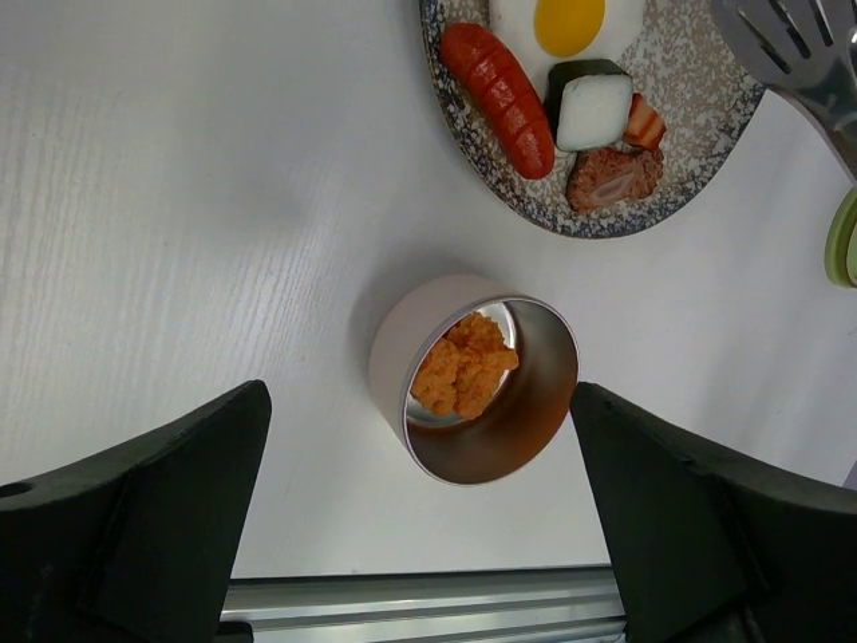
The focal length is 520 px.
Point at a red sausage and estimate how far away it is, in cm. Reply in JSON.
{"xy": [474, 54], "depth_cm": 25.3}
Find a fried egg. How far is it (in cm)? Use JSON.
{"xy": [545, 32], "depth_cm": 27.3}
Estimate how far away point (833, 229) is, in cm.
48.3
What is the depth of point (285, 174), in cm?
26.4
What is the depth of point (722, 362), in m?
0.479
